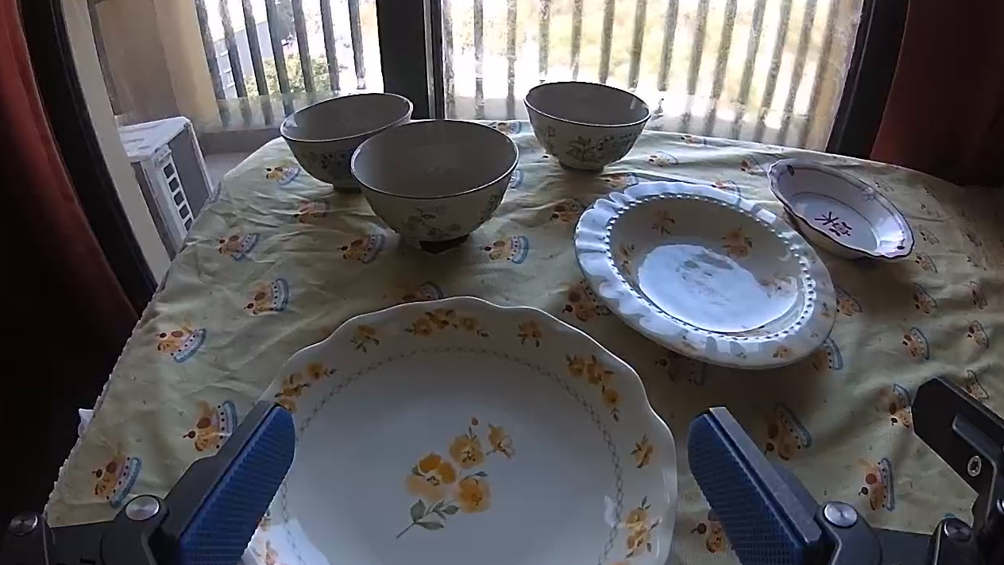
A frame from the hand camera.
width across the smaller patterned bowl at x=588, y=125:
104 mm
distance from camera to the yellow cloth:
369 mm
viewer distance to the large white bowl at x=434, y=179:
404 mm
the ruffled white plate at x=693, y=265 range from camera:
364 mm
